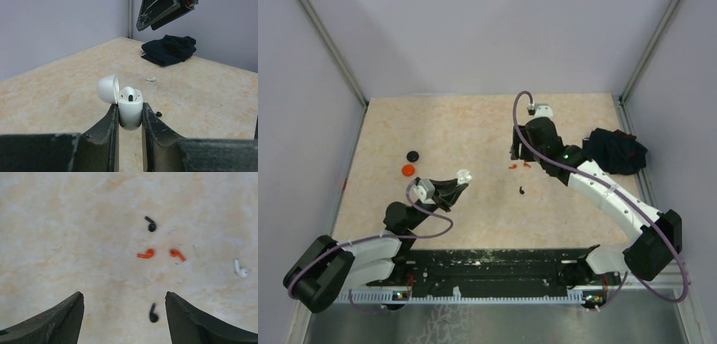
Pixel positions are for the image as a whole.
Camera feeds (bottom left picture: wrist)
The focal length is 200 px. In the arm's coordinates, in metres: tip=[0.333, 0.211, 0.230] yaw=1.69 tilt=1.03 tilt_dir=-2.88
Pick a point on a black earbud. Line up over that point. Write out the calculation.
Black earbud: pixel (153, 313)
Spot straight below the gripper: (153, 296)
Gap right in the image ≈ 0.000 m
Gap up in the image ≈ -0.031 m
Image right, in the arm's axes = (cos(yaw), sin(yaw)) = (cos(1.69), sin(1.69)) = (-0.119, 0.993)
Image up, in the arm's axes = (-sin(yaw), cos(yaw)) = (-0.993, -0.119)
Move = gap right * image right + gap up * image up = 0.000 * (-0.119, 0.993) + (-0.031) * (-0.993, -0.119) = (0.031, 0.004) m
Goal = tip + move = (0.333, 0.211) + (0.031, 0.004) = (0.364, 0.215) m
Length of the move = sqrt(0.031^2 + 0.004^2) = 0.031 m
Lined up already (within 0.02 m)? 0.031 >= 0.02, so no
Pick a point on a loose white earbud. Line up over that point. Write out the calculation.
Loose white earbud: pixel (242, 272)
Spot straight below the gripper: (153, 296)
Gap right in the image ≈ 0.150 m
Gap up in the image ≈ 0.038 m
Image right, in the arm's axes = (cos(yaw), sin(yaw)) = (cos(1.69), sin(1.69)) = (-0.119, 0.993)
Image up, in the arm's axes = (-sin(yaw), cos(yaw)) = (-0.993, -0.119)
Move = gap right * image right + gap up * image up = 0.150 * (-0.119, 0.993) + 0.038 * (-0.993, -0.119) = (-0.056, 0.144) m
Goal = tip + move = (0.333, 0.211) + (-0.056, 0.144) = (0.277, 0.355) m
Length of the move = sqrt((-0.056)^2 + 0.144^2) = 0.155 m
Lined up already (within 0.02 m)? 0.155 >= 0.02, so no
